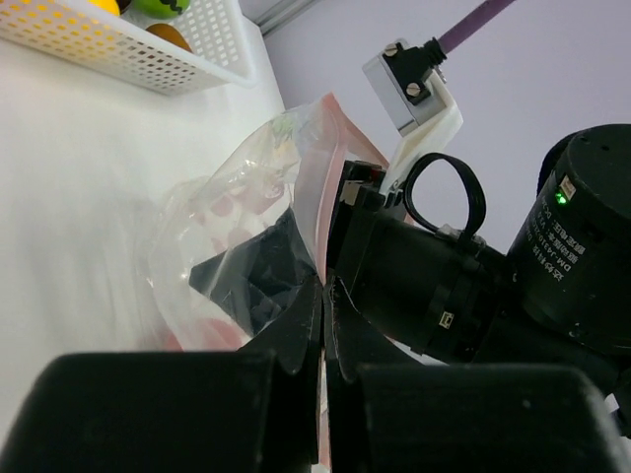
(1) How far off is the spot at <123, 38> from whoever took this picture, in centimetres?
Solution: Approximately 32.4 centimetres
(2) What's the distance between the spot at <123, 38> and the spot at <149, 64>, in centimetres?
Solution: Approximately 5.5 centimetres
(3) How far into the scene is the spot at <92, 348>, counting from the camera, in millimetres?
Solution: Approximately 302 millimetres
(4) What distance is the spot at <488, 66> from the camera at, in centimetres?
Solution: Approximately 61.5 centimetres
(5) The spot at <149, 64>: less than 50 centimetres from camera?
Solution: Yes
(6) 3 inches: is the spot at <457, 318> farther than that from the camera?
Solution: Yes
